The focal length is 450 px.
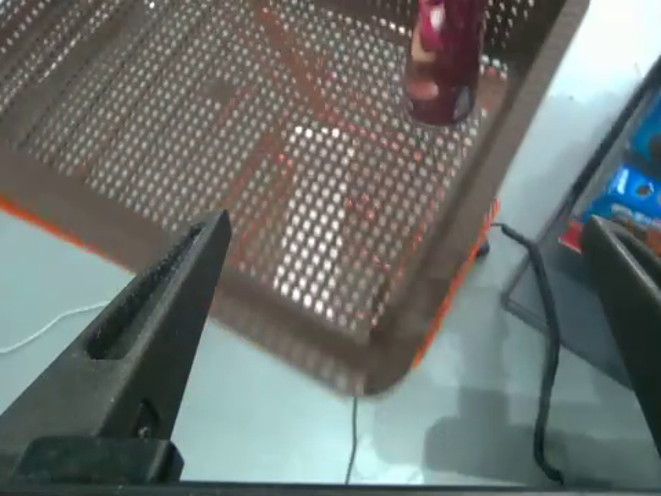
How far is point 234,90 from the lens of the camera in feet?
1.473

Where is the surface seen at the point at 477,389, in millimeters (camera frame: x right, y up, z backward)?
(330, -317, -984)

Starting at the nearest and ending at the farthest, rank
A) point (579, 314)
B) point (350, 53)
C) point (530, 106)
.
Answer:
point (530, 106), point (350, 53), point (579, 314)

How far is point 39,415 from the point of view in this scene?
0.072m

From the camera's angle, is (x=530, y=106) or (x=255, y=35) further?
(x=255, y=35)

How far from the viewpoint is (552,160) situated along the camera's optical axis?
1141 millimetres

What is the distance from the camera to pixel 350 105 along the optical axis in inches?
16.58

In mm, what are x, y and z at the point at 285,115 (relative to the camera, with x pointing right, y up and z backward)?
(-41, 124, -431)

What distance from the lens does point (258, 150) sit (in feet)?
1.400

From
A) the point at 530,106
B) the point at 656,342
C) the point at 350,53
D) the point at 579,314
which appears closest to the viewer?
the point at 656,342

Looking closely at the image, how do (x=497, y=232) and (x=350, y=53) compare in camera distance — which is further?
(x=497, y=232)

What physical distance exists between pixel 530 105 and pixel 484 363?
0.806 metres

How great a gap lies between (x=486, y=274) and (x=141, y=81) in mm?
846

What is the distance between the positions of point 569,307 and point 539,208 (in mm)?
275

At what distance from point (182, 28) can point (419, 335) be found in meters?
0.406

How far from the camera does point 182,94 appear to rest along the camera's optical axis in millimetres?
459

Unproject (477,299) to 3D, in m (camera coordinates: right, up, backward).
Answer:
(0.349, -0.123, -1.046)

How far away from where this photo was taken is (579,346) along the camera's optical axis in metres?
0.927

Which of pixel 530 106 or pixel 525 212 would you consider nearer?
pixel 530 106

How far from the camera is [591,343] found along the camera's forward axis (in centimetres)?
92.2

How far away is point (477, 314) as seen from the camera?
3.394 feet

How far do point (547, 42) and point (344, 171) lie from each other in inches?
7.48

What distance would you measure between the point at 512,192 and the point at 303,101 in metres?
0.849
